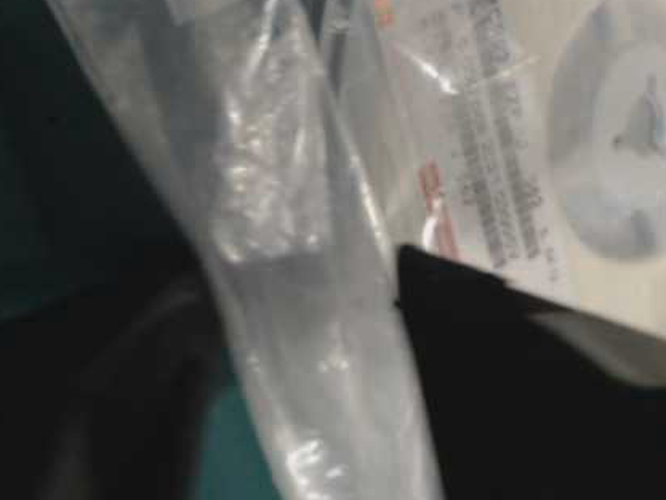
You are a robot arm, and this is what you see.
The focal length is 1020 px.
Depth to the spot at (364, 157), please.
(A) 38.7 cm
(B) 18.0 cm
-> B
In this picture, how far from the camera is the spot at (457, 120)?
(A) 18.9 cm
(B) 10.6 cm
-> A
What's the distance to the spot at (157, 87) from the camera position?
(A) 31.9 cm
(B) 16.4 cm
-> B
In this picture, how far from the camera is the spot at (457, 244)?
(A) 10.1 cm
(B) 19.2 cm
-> B
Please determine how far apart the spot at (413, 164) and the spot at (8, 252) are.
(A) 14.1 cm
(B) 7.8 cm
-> B
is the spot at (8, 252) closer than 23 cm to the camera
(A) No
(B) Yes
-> B
